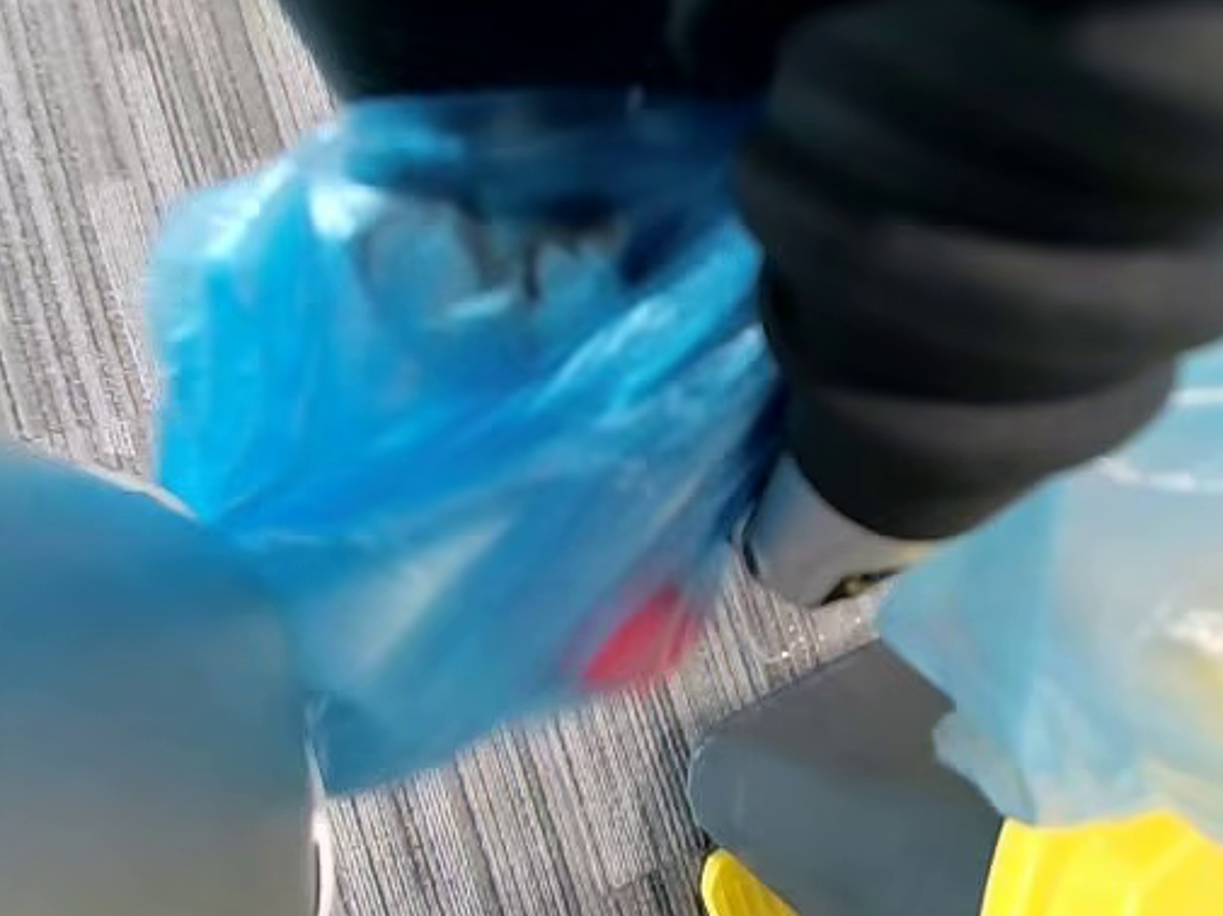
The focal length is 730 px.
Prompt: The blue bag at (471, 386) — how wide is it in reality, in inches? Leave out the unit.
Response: 2.8

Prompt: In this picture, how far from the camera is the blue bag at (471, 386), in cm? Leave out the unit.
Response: 7.9

